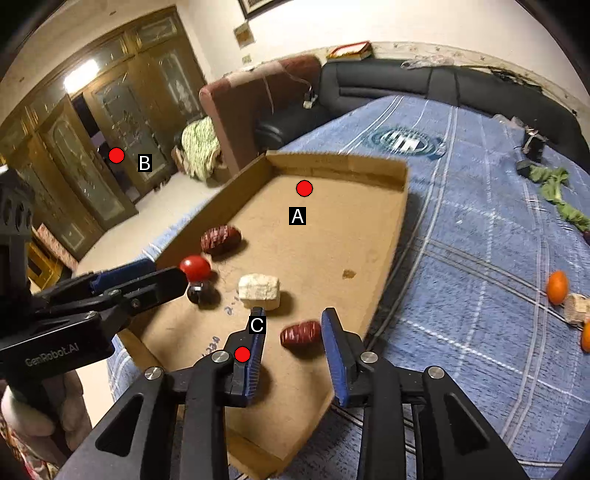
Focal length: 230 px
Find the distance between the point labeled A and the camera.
approximately 28.7 centimeters

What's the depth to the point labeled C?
approximately 8.1 centimeters

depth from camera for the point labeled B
approximately 212.2 centimeters

